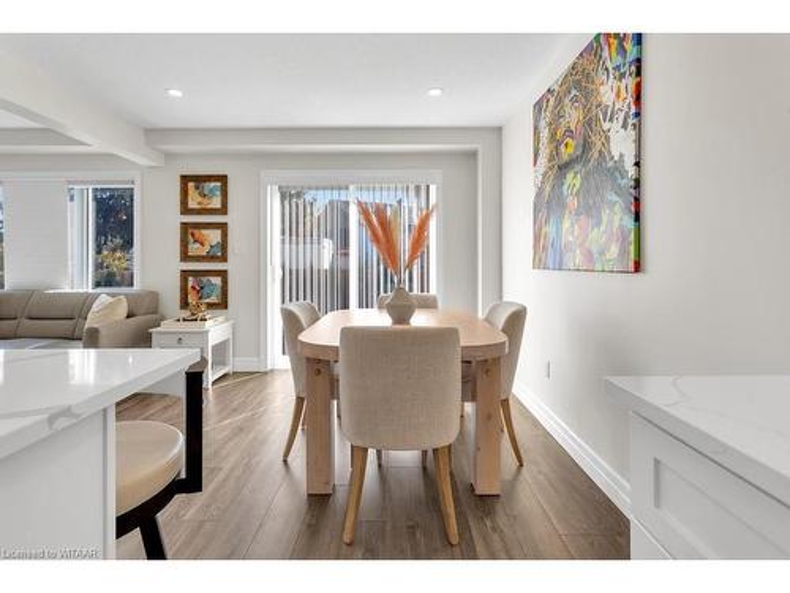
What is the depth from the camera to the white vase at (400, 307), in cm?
258.6
